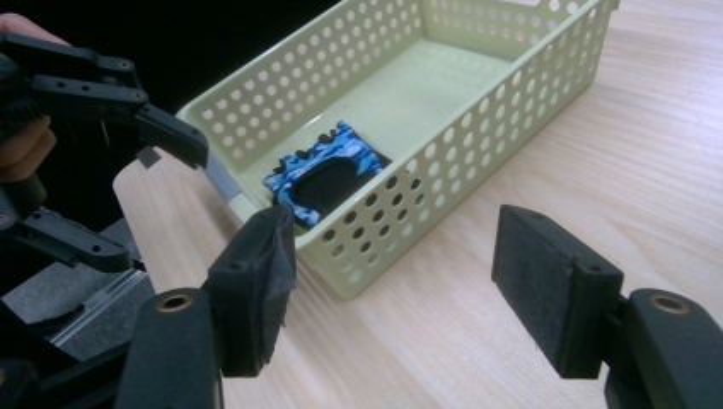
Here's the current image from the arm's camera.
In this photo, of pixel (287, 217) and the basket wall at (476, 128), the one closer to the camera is pixel (287, 217).
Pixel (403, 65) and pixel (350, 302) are 27 centimeters apart.
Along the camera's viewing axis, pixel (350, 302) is 25 centimeters out.
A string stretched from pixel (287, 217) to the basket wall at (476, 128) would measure 17 centimeters.
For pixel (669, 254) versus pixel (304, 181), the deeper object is pixel (304, 181).
